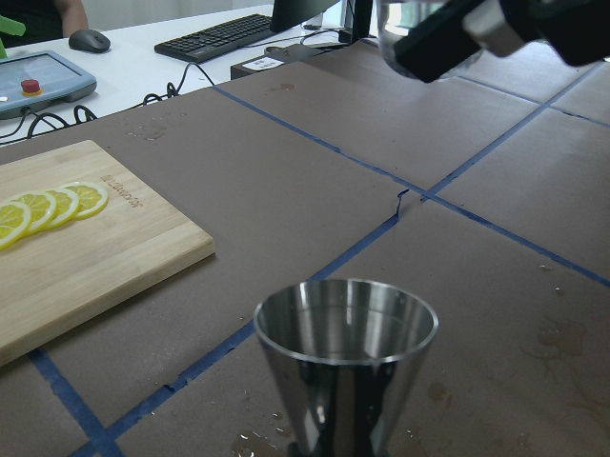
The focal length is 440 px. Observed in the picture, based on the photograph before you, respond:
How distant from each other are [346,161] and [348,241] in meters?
0.16

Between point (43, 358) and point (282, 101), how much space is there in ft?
1.62

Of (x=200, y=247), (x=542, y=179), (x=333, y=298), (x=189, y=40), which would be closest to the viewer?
(x=333, y=298)

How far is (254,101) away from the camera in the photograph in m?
0.67

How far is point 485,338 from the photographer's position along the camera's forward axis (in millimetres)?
351

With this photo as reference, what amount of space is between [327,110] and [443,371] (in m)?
0.45

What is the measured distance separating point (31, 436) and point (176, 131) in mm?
405

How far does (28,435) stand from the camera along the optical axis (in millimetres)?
267

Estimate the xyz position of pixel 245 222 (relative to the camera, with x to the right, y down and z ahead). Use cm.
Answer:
(-6.0, -0.9, 44.4)

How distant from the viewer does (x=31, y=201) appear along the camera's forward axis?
0.40 meters

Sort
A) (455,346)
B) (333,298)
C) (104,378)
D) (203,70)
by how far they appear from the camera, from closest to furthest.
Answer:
1. (333,298)
2. (104,378)
3. (455,346)
4. (203,70)

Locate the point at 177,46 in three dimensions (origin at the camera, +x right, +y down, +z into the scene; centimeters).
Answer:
(-31.7, -46.0, 110.0)

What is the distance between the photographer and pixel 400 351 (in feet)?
0.46

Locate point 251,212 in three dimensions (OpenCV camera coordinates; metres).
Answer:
(-0.056, -0.019, 0.457)

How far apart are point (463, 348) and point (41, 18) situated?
5.223 feet

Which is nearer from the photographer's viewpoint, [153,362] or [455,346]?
[153,362]

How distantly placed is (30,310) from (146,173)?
0.718 ft

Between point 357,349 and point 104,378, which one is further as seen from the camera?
point 104,378

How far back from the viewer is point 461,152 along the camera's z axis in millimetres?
595

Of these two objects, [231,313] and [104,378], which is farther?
[231,313]

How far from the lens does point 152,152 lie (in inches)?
21.09

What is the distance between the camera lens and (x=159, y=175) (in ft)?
1.63

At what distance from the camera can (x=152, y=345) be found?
0.32m
